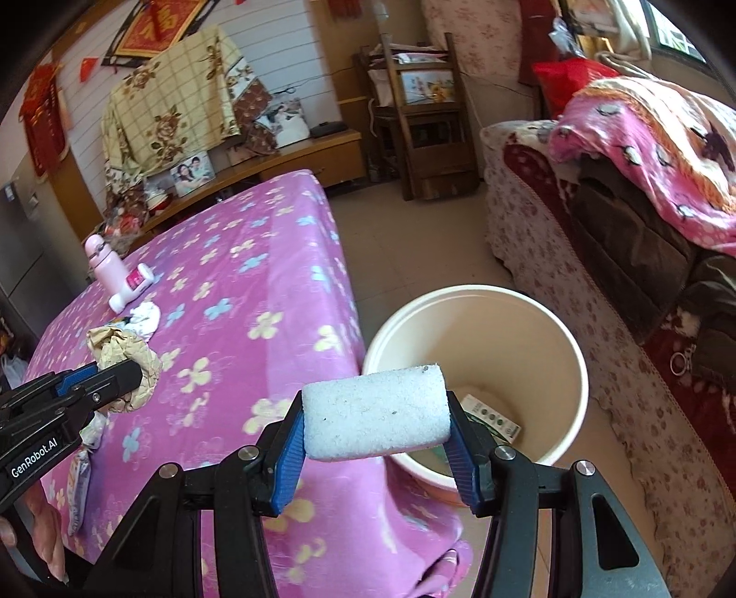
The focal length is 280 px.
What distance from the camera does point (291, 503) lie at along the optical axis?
6.24 inches

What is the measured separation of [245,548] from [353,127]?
1.843m

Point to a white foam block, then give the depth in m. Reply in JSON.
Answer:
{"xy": [375, 416], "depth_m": 0.098}

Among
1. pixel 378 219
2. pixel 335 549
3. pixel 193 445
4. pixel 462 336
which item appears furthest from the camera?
pixel 378 219

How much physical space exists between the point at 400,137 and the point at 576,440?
1348mm

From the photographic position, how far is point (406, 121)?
1.051 m

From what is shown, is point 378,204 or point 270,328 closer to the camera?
point 270,328

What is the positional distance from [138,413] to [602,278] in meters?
0.691

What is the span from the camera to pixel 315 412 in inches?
3.95

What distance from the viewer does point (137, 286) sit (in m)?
0.407

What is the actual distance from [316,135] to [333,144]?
0.237m

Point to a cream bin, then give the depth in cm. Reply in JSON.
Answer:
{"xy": [571, 368], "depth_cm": 27.6}

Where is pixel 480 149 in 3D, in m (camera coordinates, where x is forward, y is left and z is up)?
(1.188, -0.572, 0.925)

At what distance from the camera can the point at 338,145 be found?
1218 millimetres

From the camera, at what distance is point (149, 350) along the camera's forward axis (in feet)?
0.469

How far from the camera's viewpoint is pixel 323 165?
1.282 meters

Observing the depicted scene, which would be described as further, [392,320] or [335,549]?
[392,320]

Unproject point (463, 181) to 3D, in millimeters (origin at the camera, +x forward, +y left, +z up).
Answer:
(1258, -473, 744)

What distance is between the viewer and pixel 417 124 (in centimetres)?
117.6
